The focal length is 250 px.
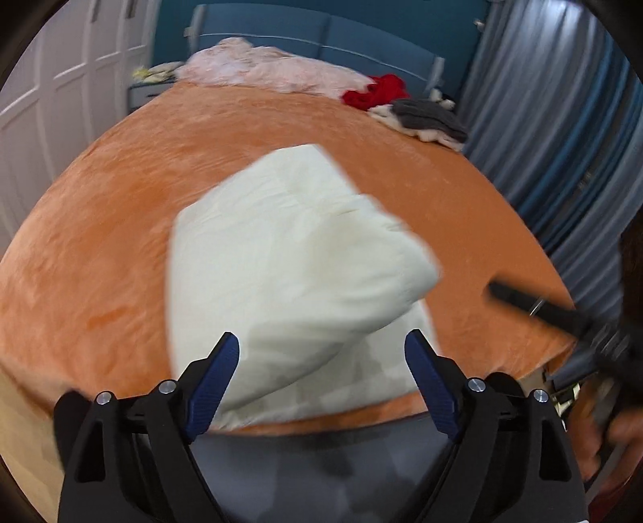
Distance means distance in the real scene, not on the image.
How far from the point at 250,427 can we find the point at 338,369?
0.405ft

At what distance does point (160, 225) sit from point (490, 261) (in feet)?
2.333

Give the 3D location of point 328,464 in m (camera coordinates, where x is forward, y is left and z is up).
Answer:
(0.222, -0.006, -0.222)

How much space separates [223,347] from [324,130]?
2.734ft

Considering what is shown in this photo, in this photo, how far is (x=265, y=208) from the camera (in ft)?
0.719

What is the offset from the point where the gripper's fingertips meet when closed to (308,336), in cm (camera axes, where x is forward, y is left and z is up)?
(1.1, 0.8, -0.3)

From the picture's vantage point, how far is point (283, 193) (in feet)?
0.737

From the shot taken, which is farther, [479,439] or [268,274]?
[268,274]

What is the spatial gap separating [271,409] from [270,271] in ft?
0.411

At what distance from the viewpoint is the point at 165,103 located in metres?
0.702

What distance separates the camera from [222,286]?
0.185 m

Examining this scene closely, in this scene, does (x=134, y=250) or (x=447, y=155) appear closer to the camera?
(x=134, y=250)

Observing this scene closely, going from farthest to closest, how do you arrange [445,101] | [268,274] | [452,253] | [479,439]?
[445,101] > [452,253] > [268,274] > [479,439]

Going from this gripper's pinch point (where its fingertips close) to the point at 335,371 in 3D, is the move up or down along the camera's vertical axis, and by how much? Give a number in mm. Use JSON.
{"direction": "down", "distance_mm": 56}

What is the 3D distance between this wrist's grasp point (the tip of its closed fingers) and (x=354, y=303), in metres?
0.025

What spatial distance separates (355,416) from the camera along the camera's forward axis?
25.6 centimetres

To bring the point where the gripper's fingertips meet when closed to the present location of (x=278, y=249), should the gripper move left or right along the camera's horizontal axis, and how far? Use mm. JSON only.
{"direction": "left", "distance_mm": 33}

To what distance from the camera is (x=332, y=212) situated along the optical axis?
18.0cm

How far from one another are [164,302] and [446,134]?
138.4 cm

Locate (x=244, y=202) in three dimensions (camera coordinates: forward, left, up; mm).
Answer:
(235, 78, 67)

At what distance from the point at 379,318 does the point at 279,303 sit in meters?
0.062

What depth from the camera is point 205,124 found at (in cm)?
61.4

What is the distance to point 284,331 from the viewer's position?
144 millimetres

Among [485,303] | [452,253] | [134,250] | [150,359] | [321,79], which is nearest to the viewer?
[150,359]

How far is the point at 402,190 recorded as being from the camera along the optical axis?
61.4 cm

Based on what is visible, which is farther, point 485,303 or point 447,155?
point 447,155

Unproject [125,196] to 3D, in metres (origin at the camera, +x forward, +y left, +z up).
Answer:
(0.354, 0.379, 0.143)
